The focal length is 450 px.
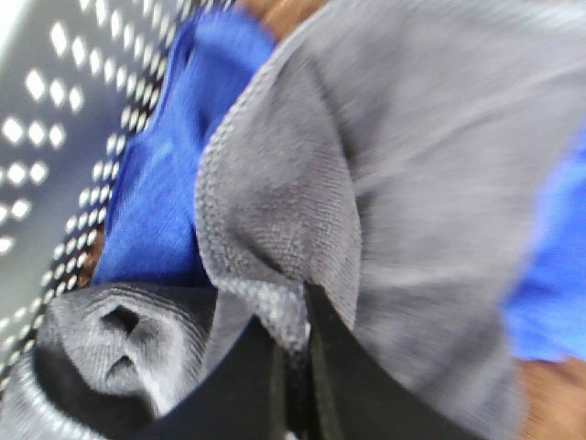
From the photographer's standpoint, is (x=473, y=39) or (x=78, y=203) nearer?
(x=78, y=203)

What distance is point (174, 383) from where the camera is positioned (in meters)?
0.148

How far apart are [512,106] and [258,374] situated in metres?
0.156

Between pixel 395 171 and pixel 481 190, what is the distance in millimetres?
35

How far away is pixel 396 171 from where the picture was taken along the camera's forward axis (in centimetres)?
18.3

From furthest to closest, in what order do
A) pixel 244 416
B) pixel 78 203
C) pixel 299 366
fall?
pixel 78 203
pixel 299 366
pixel 244 416

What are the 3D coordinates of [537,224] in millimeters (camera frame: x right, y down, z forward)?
(100, 10, 185)

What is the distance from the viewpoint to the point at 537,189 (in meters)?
0.183

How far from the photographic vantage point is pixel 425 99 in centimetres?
18.1

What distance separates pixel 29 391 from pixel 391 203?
0.146 m

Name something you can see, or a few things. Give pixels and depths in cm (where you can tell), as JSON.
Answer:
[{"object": "perforated basket", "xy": [41, 114]}, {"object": "towel", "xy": [412, 183], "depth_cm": 18.3}, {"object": "blue cloth", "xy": [157, 192], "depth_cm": 17.4}]

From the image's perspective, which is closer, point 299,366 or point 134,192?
point 299,366

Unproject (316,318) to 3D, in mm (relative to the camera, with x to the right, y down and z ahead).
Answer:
(5, 25, 97)

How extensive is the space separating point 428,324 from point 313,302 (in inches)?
3.50

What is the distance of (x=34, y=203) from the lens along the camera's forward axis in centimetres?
12.8

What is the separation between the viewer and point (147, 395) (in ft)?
0.542

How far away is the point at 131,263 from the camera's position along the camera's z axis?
173mm

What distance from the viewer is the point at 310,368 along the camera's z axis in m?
0.085
